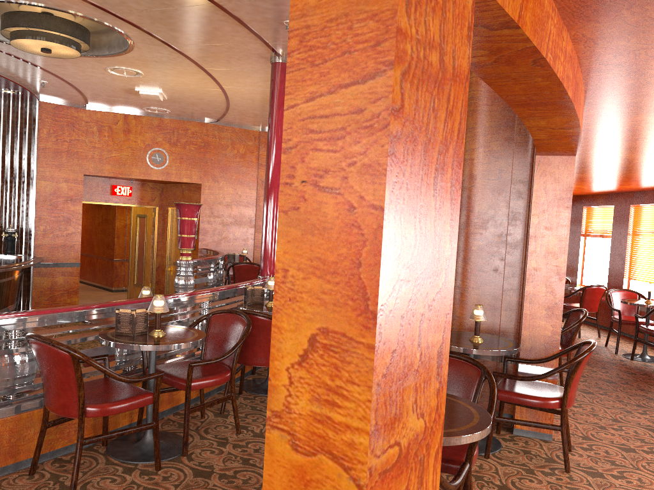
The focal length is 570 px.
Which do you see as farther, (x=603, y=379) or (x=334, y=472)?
(x=603, y=379)

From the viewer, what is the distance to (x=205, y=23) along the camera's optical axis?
511cm

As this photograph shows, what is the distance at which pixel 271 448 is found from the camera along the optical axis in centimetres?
123

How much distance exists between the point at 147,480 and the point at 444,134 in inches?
107

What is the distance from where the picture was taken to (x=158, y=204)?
11.2 m

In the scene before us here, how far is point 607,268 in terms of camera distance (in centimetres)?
956

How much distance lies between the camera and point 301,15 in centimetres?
117

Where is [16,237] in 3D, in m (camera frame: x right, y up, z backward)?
(-4.98, 0.25, -9.10)

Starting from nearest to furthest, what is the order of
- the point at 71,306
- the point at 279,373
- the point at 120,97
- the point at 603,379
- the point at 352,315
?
the point at 352,315, the point at 279,373, the point at 71,306, the point at 603,379, the point at 120,97

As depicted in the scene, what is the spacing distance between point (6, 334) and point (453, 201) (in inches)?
111

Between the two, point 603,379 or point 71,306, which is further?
point 603,379

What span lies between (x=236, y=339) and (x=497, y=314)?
2.08 m

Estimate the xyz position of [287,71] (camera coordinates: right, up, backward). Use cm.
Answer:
(-8, 38, -119)

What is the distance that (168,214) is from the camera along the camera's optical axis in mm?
11154

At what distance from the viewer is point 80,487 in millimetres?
2996

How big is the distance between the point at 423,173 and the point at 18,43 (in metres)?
5.71

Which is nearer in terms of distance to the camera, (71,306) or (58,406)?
(58,406)

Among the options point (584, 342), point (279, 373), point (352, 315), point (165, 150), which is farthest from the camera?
point (165, 150)

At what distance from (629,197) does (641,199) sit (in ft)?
1.01

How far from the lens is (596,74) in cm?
267

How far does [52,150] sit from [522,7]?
9318 millimetres

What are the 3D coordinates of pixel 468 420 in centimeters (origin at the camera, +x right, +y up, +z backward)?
(57, -67, -227)

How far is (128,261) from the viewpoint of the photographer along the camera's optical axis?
13.0m
